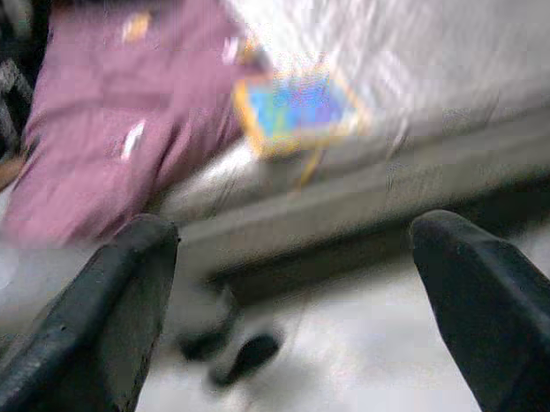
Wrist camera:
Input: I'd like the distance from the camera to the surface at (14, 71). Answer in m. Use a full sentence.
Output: The surface at (14, 71) sits 0.879 m from the camera.
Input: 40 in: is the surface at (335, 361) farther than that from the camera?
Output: No
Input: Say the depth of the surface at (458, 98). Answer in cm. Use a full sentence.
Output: The surface at (458, 98) sits 55.3 cm from the camera.
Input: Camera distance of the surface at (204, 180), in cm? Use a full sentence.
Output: The surface at (204, 180) lies at roughly 54.7 cm from the camera.
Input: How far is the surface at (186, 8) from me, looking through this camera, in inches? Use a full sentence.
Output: The surface at (186, 8) lies at roughly 32.5 in from the camera.
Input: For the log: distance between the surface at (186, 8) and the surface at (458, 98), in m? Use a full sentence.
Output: The surface at (186, 8) and the surface at (458, 98) sit about 0.640 m from each other.
